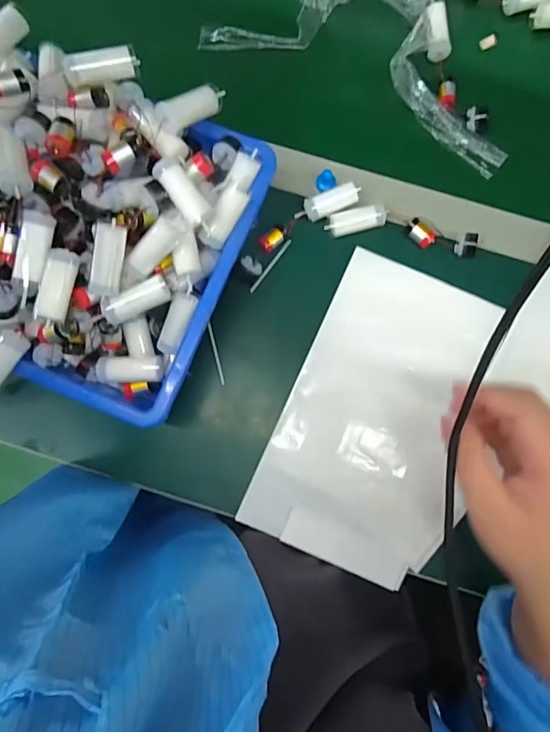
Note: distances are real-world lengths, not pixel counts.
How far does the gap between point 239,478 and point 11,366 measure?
0.198 meters

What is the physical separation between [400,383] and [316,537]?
152 mm

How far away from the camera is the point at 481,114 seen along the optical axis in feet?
1.377

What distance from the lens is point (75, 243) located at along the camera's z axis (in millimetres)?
351

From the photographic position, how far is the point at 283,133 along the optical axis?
59.1 cm

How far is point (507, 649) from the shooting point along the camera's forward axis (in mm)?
325

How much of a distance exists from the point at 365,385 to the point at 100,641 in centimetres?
27.2

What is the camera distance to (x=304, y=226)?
419 mm

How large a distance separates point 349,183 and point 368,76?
22.7 centimetres

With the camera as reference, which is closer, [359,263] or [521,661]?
[521,661]

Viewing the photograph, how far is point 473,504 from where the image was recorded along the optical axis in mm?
298

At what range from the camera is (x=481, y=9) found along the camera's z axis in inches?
17.49

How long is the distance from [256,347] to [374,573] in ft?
0.717

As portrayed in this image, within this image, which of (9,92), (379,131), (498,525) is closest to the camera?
(498,525)

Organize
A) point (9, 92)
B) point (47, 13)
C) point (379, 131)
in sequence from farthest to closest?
point (379, 131), point (47, 13), point (9, 92)

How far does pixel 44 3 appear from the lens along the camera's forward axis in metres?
0.466

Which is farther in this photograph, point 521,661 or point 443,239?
point 443,239

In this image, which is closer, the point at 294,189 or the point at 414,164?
the point at 294,189

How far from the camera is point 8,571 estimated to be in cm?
23.6

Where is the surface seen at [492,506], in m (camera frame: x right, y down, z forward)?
(0.139, 0.090, 0.294)

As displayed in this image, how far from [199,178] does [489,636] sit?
398 millimetres

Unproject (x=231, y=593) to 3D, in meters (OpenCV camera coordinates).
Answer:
(-0.025, 0.130, 0.273)

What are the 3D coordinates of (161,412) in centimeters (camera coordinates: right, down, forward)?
(-8.5, 3.5, 35.6)
